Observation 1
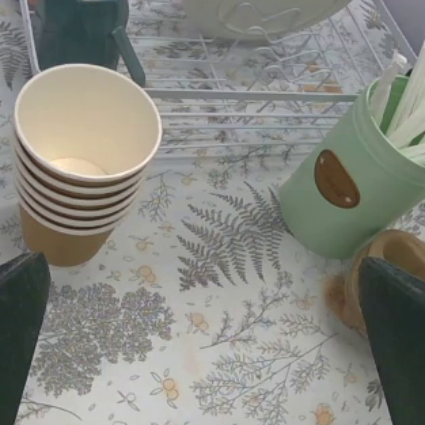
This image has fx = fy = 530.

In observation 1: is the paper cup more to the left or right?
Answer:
left
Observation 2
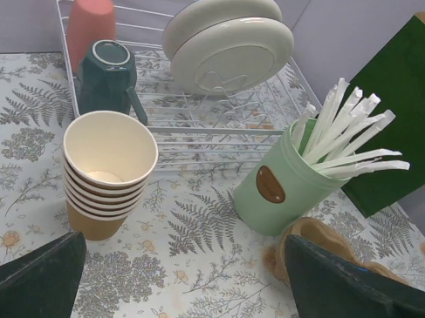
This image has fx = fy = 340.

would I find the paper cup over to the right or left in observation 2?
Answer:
left
